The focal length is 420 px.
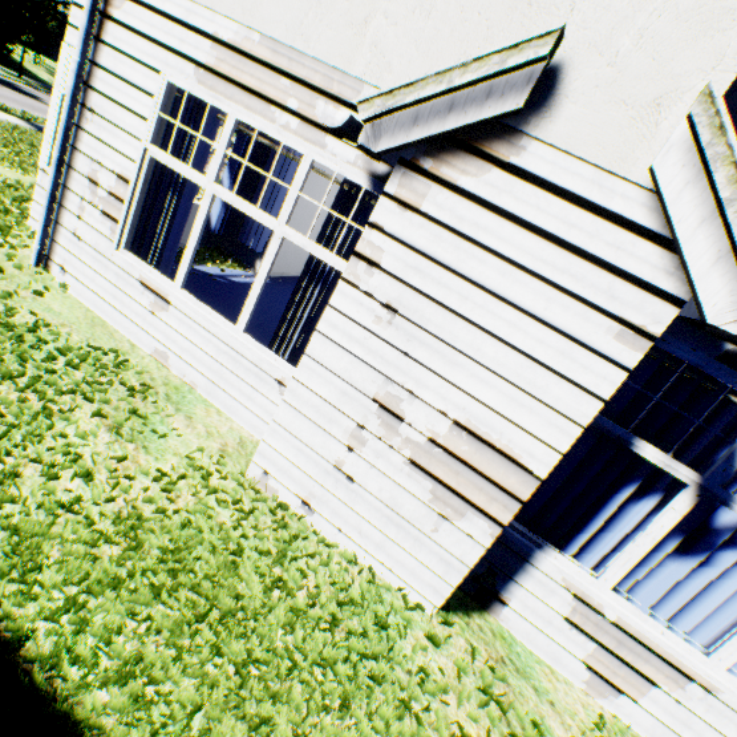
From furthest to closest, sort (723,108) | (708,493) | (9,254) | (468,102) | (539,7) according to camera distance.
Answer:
(9,254), (708,493), (539,7), (468,102), (723,108)

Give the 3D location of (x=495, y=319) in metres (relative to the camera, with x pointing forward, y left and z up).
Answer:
(2.90, -0.87, 0.34)

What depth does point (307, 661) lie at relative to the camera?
8.63 ft

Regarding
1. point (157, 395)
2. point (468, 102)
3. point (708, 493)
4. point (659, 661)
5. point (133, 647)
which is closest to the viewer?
point (133, 647)

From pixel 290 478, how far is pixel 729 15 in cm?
413

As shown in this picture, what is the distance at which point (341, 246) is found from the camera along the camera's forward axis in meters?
4.13

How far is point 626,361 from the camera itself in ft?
8.76

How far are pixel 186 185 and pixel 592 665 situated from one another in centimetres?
603

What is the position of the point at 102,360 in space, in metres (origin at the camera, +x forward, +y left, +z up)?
(4.37, 2.76, 0.09)

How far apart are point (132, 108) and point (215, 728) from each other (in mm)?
5355

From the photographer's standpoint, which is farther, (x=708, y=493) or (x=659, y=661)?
(x=659, y=661)

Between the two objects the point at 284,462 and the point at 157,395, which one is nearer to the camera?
the point at 284,462

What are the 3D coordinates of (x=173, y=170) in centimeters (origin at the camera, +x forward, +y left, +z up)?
(460, 217, 220)

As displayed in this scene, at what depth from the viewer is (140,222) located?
16.1ft

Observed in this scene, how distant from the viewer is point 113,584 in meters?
2.56

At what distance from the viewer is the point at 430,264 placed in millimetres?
2982

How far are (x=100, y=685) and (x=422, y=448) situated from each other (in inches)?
90.4

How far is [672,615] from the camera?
3684 millimetres

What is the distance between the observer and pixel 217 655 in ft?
8.25

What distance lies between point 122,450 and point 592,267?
3.79 meters

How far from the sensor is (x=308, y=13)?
3525 millimetres

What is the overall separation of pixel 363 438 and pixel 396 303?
3.68 ft
